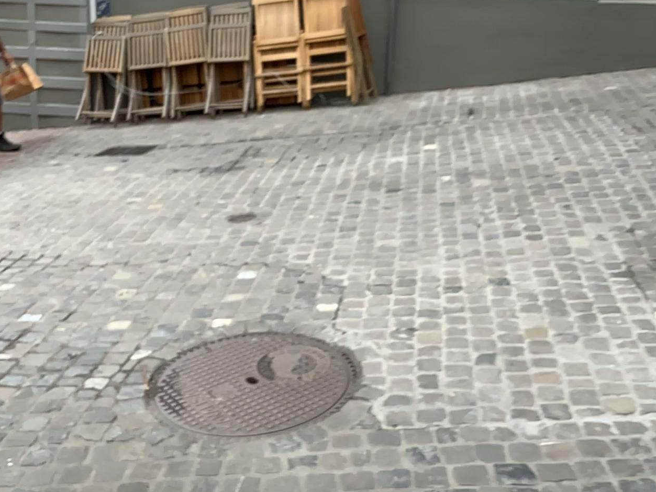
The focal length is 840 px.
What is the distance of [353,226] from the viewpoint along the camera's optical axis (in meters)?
4.32

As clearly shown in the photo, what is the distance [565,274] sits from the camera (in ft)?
11.7

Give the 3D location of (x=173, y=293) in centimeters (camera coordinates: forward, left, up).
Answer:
(370, 68, -21)

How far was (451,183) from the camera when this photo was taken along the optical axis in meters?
4.79

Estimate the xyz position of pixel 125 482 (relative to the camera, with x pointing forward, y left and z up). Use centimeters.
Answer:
(239, 57, -67)

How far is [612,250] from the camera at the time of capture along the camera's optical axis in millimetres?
3757

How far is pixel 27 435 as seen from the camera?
2.65 meters

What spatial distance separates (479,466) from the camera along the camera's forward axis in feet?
7.82

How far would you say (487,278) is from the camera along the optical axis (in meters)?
3.59

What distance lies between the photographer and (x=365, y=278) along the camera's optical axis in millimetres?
3687

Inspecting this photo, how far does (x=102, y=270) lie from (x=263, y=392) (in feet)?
5.06

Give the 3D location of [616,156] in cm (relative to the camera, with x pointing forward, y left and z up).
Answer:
(492, -165, 51)

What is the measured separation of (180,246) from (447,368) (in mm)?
1852

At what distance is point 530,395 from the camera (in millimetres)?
2707

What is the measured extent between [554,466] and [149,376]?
1.40 m
